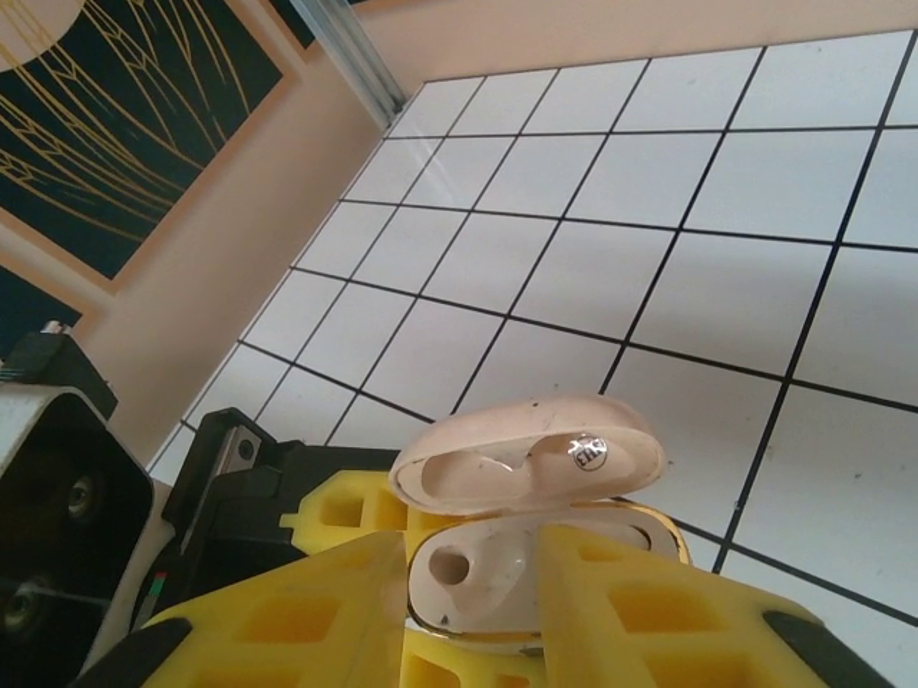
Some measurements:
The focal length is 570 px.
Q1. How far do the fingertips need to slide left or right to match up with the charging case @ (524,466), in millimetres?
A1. 11 mm right

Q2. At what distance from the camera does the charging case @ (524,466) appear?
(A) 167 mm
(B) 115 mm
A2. B

